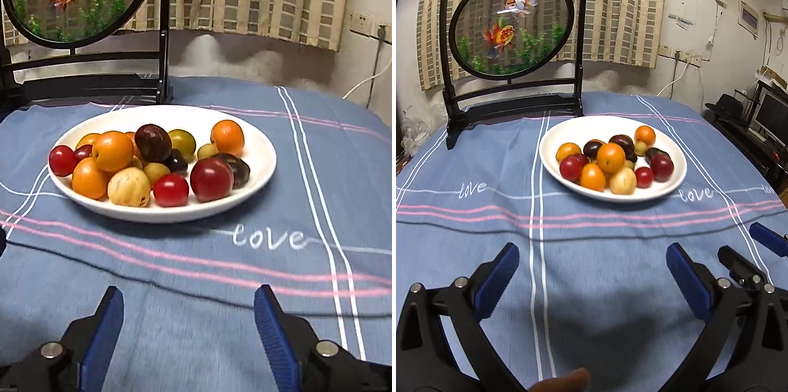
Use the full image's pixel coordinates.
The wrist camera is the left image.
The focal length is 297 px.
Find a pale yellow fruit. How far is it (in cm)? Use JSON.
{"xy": [129, 187], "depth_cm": 25.2}
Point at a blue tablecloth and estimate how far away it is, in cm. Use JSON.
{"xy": [364, 202], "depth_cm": 29.0}
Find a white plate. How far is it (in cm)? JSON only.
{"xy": [262, 159], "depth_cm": 32.3}
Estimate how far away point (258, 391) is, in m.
0.156
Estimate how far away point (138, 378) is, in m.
0.162
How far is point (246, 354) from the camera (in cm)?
17.6
